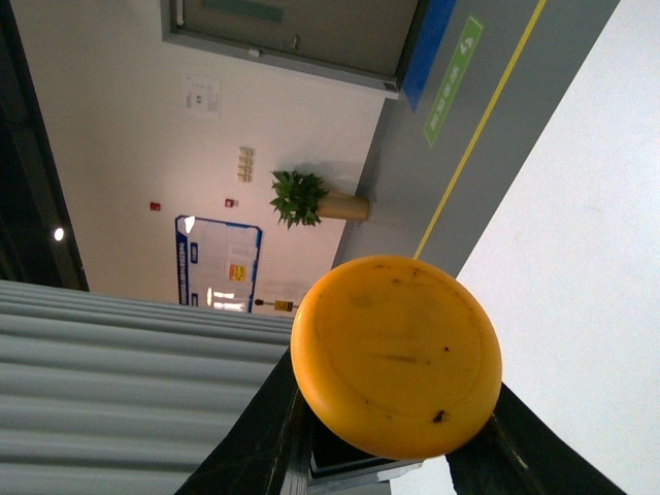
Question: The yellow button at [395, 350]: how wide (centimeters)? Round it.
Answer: 4 cm

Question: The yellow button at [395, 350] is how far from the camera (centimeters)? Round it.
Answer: 7 cm

